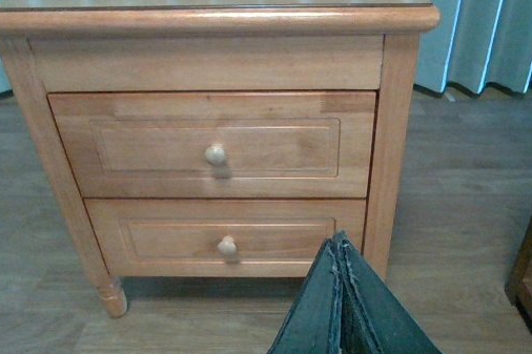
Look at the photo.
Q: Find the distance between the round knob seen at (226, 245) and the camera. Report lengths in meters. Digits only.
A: 0.565
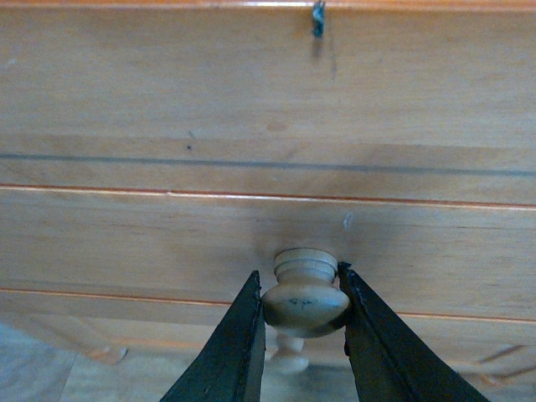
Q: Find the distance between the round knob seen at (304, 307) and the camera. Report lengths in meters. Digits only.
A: 0.080
